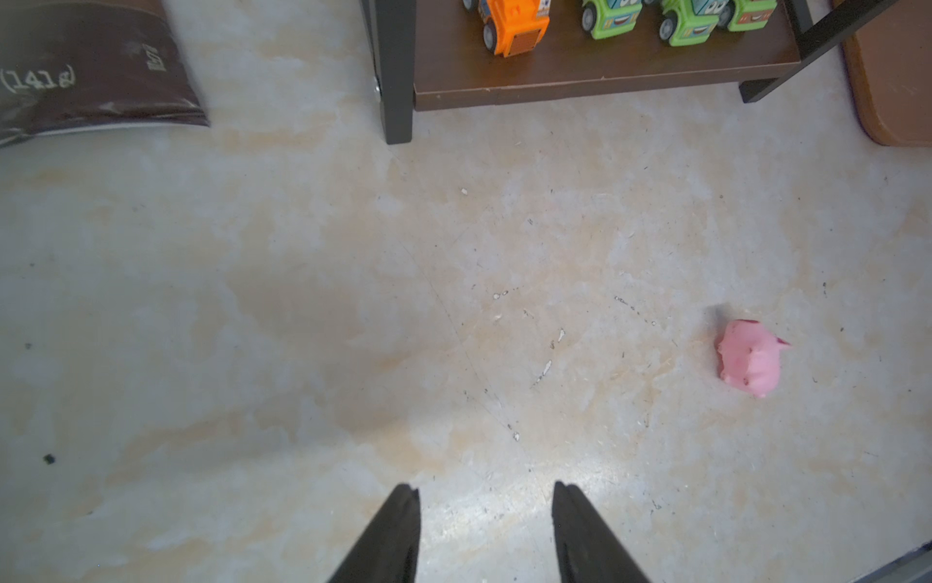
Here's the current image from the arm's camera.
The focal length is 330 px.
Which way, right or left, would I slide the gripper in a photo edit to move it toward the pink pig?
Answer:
right
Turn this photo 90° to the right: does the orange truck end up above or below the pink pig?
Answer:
above
